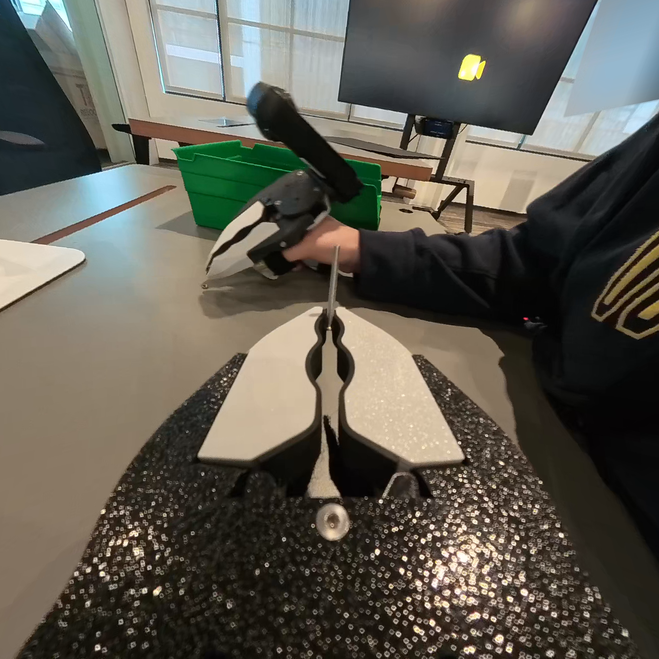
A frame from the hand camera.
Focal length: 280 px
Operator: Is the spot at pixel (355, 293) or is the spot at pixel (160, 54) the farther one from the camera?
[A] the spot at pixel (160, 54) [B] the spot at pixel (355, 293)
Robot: [A]
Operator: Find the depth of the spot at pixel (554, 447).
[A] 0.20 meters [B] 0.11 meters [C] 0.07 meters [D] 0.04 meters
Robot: [A]
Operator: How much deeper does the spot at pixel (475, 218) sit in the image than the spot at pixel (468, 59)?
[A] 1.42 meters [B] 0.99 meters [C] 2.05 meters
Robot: [A]
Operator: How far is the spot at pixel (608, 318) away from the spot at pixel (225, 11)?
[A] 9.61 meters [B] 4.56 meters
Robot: [B]
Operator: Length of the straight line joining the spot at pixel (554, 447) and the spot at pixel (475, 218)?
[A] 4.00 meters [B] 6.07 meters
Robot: [A]
